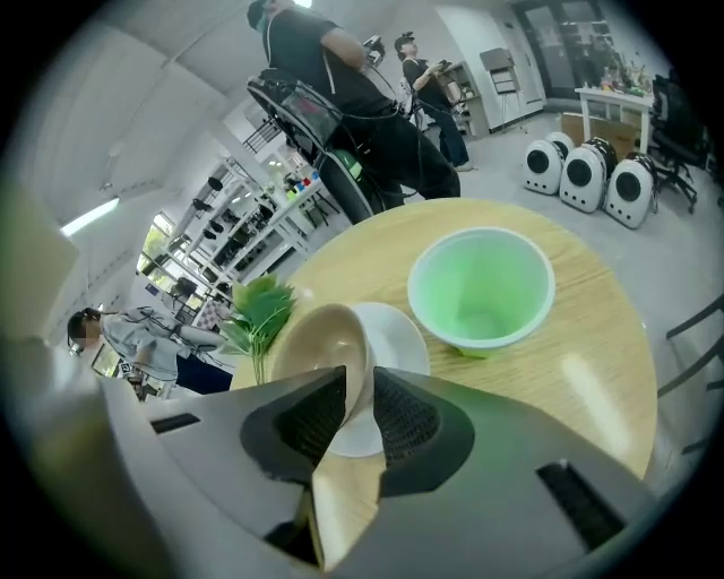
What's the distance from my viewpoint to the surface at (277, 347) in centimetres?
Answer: 25.9cm
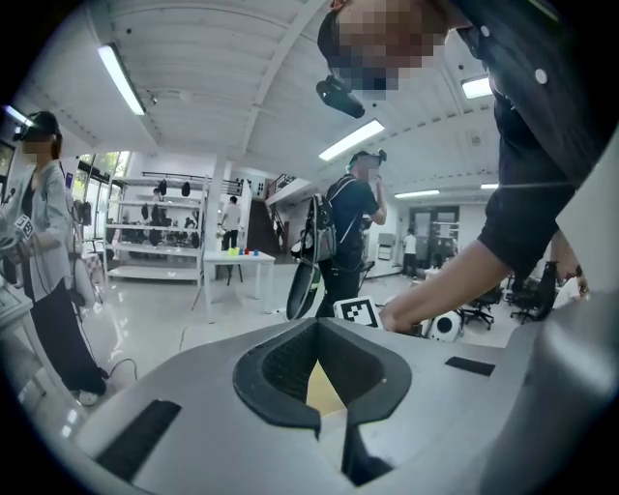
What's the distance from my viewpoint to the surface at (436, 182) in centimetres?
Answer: 284.9cm
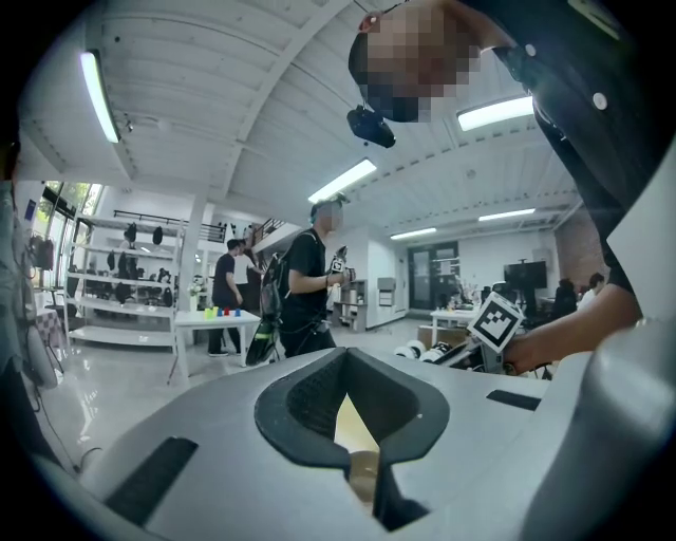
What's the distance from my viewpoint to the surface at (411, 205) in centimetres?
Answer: 315.1cm
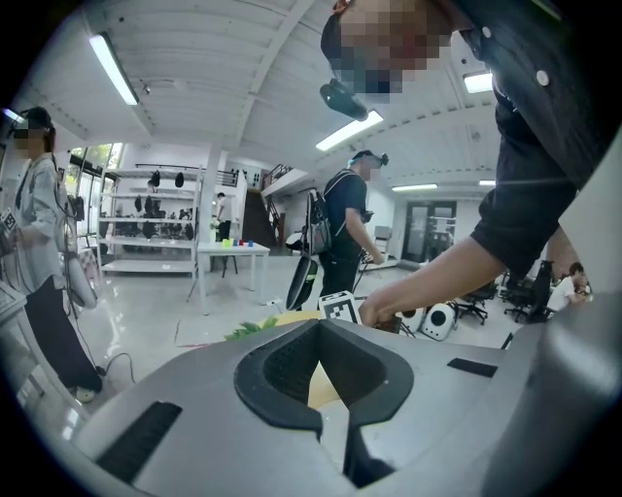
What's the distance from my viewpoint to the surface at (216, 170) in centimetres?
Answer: 244.6cm
